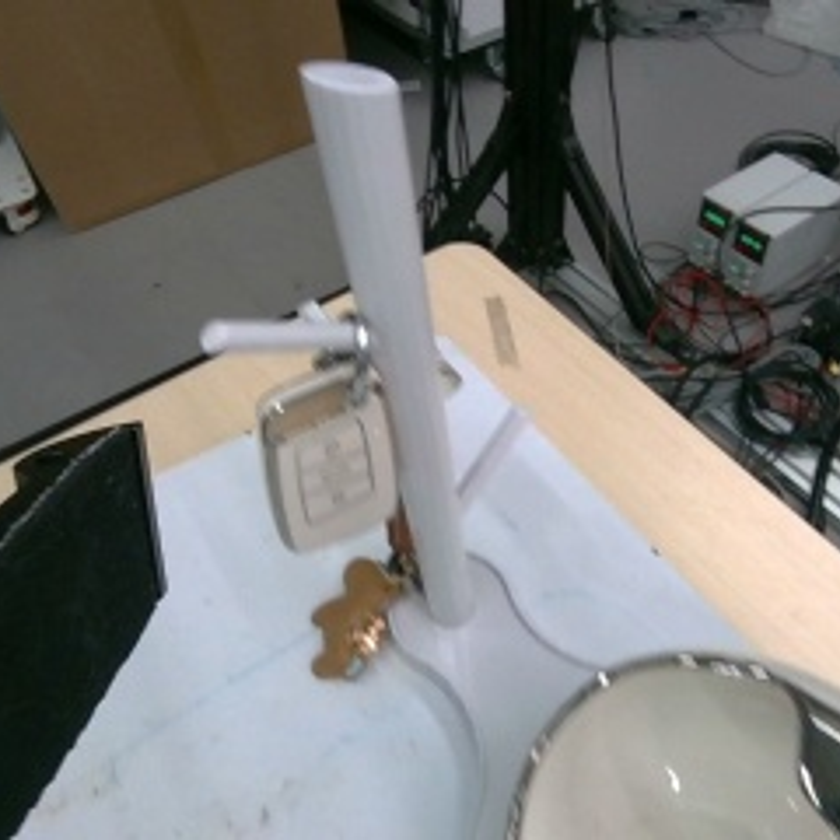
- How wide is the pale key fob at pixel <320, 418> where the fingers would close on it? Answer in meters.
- approximately 0.037 m
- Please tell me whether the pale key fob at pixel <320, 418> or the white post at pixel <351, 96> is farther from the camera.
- the pale key fob
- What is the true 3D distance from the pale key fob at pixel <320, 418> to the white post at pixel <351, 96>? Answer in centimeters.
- approximately 9.0 cm
